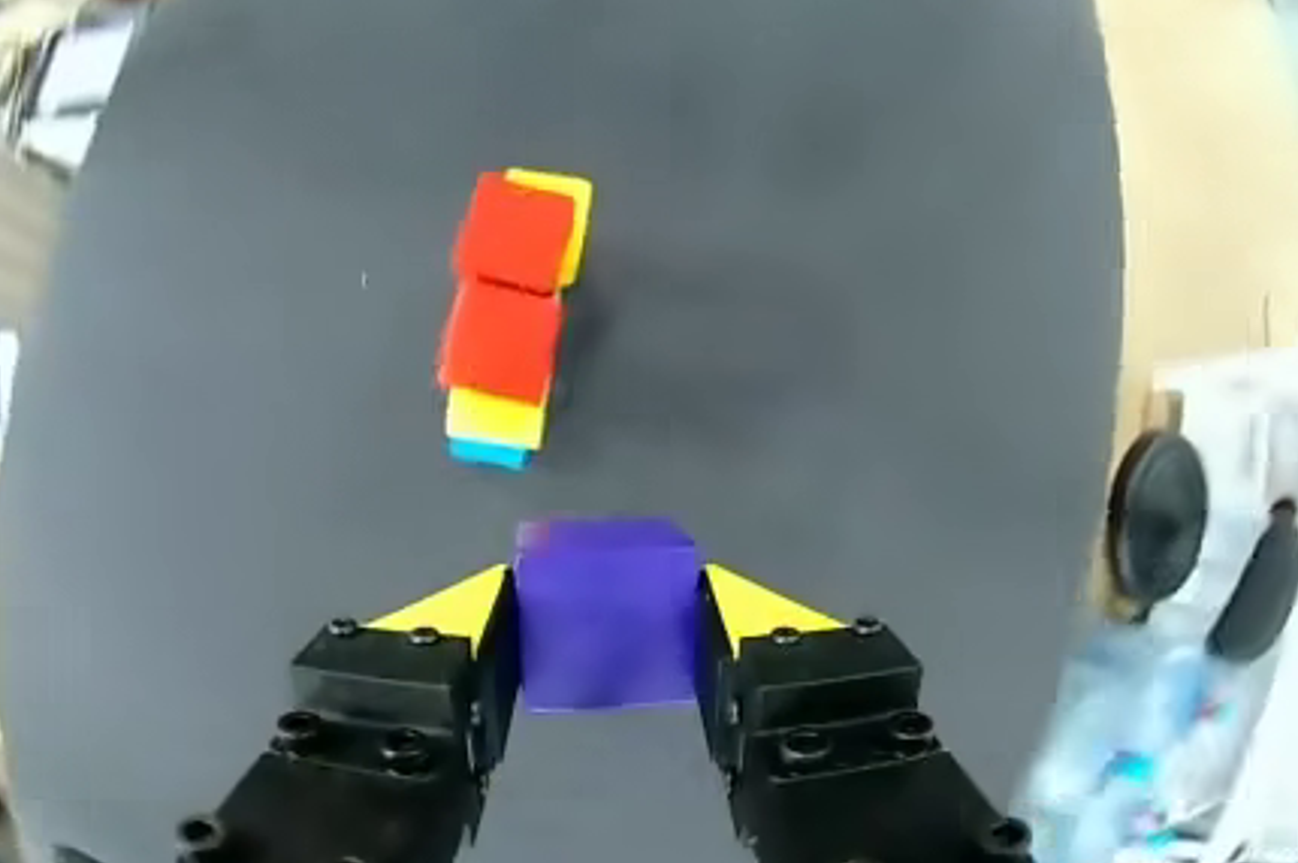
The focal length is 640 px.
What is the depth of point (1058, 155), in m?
0.35
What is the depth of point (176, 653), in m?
0.24
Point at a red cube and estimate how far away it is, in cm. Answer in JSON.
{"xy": [511, 242], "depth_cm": 17.6}
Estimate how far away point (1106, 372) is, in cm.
33.3
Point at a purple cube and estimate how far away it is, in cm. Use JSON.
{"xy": [605, 589], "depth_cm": 9.2}
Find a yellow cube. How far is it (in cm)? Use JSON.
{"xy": [478, 417], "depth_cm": 19.7}
